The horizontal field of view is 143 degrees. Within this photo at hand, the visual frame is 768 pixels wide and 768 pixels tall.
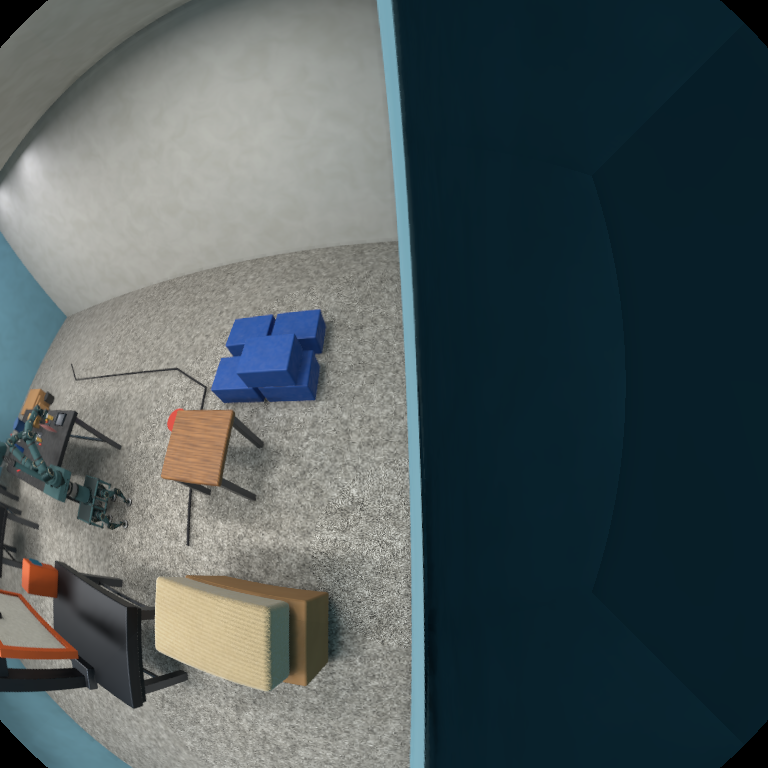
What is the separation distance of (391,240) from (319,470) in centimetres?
334.0

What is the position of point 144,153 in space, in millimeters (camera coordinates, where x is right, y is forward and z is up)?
(-3280, 2431, 3157)

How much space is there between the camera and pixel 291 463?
254.8cm

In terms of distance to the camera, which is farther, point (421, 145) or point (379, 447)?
point (379, 447)

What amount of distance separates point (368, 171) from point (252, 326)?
7.839 ft

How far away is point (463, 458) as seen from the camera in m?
0.65

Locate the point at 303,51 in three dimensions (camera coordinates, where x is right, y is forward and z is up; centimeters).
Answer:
(-85.8, 180.1, 354.3)

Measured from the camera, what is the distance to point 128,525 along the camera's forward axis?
7.327 feet

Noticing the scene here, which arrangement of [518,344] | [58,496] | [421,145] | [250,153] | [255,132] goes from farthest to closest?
[250,153]
[255,132]
[58,496]
[421,145]
[518,344]

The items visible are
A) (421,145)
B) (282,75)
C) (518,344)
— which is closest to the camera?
(518,344)

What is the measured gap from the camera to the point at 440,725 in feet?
2.19

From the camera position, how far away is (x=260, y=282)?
3.95 metres

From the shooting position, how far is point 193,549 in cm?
214.0

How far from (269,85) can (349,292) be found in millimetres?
2835

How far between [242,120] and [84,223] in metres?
3.61

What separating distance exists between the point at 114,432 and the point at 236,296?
2.52m

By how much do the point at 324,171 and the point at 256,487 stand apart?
3691 millimetres

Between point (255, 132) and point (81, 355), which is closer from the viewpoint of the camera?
point (255, 132)

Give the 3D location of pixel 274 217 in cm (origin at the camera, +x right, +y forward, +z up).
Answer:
(-155.0, 372.9, 235.7)

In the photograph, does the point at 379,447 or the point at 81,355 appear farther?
the point at 81,355

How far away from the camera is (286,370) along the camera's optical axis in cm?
242.1

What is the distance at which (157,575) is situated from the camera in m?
1.98

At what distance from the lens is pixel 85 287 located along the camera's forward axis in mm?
4173
